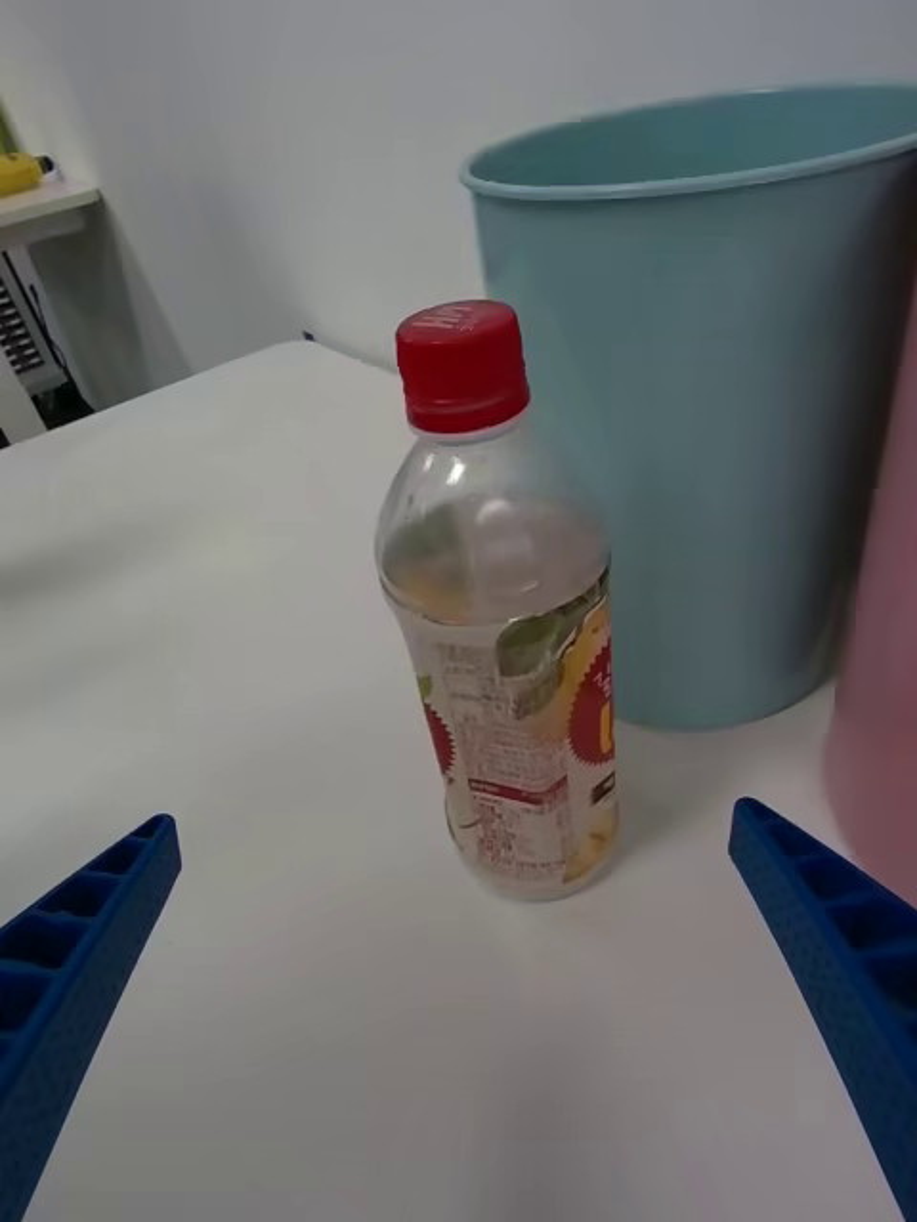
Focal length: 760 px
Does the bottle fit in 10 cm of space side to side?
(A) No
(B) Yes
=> (B) Yes
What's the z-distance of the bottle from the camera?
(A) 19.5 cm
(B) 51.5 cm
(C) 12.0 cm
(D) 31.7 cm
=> (A) 19.5 cm
